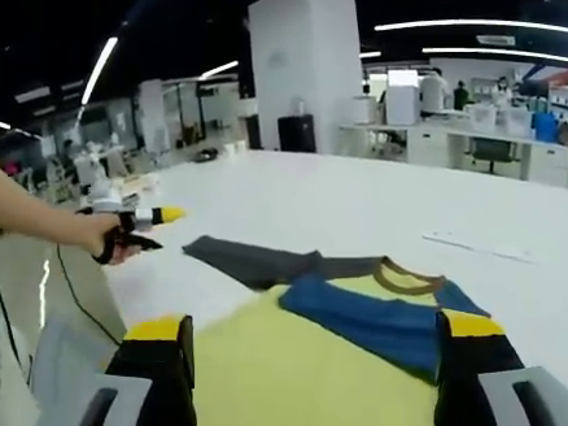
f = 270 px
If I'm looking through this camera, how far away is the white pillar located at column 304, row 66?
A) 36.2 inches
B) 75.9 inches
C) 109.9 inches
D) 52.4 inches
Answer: C)
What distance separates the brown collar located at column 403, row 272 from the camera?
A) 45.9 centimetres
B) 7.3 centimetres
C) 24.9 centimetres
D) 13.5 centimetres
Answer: A)
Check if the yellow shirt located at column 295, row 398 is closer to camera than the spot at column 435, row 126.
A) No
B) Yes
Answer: B)
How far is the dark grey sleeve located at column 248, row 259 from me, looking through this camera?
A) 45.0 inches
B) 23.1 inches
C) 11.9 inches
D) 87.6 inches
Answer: B)
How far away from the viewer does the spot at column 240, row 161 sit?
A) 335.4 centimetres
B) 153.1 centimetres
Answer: B)
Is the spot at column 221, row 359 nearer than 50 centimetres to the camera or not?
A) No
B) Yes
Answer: B)
